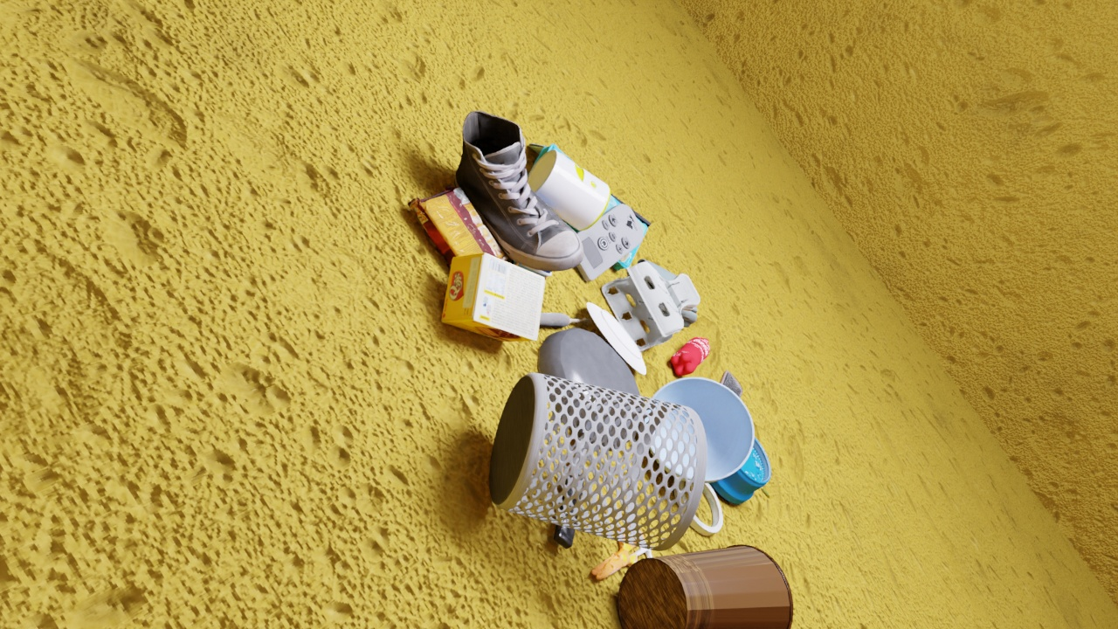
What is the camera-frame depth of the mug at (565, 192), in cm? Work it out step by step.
Edges: (532, 162), (602, 214)
Real size parallel to the image plane: about 13.2 cm
Apparent size = sqrt((602 - 532)^2 + (214 - 162)^2) = 87 px
Focal length: about 800 px
Distance from the camera = focal length * real size / apparent size = 800 * 13.2 / 87 = 121.4 cm
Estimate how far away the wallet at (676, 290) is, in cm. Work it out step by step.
Edges: (644, 259), (692, 323)
Real size parallel to the image plane: about 13.8 cm
Apparent size = sqrt((692 - 644)^2 + (323 - 259)^2) = 80 px
Distance from the camera = focal length * real size / apparent size = 800 * 13.8 / 80 = 138.0 cm
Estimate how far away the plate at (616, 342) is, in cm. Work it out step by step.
Edges: (589, 302), (646, 373)
Real size parallel to the image plane: about 13.4 cm
Apparent size = sqrt((646 - 589)^2 + (373 - 302)^2) = 91 px
Distance from the camera = focal length * real size / apparent size = 800 * 13.4 / 91 = 117.8 cm
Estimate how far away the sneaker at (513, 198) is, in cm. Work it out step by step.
Edges: (468, 113), (553, 271)
Real size parallel to the image plane: about 23.5 cm
Apparent size = sqrt((553 - 468)^2 + (271 - 113)^2) = 179 px
Distance from the camera = focal length * real size / apparent size = 800 * 23.5 / 179 = 105.0 cm
